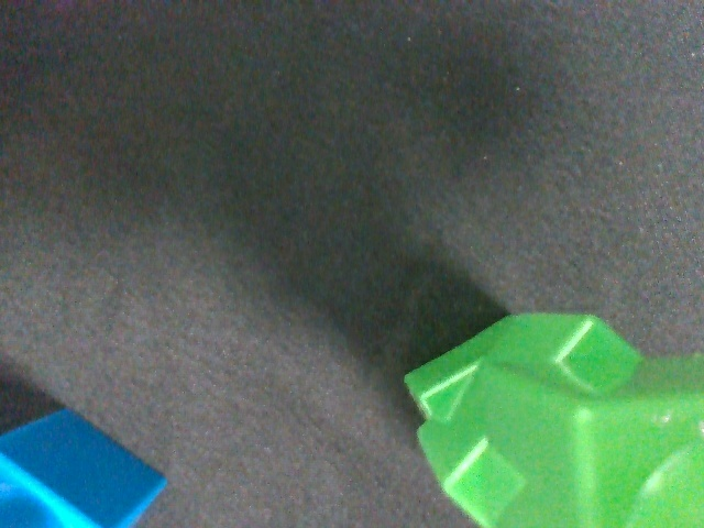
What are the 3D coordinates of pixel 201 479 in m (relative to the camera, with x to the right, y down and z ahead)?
(-0.037, 0.052, 0.163)

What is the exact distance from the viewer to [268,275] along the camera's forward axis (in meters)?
0.163

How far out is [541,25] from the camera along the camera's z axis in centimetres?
16.2

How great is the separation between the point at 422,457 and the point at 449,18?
10.6 centimetres

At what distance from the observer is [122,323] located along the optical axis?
16.4cm

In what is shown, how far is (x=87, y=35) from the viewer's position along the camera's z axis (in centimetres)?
16.4

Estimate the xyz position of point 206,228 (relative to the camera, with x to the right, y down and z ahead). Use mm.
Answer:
(-36, -9, 163)

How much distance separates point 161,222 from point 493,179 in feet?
0.267

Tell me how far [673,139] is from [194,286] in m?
0.120

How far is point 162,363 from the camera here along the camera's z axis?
16.3cm

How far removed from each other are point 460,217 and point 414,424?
0.168 ft

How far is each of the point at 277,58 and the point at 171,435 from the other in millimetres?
95

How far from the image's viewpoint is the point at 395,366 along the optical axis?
6.37 inches

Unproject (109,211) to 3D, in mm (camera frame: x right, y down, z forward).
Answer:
(-59, -13, 164)

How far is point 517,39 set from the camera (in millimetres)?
162

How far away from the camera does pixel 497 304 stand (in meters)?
0.161

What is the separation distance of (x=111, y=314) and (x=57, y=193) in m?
0.032

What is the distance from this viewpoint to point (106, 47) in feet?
0.539
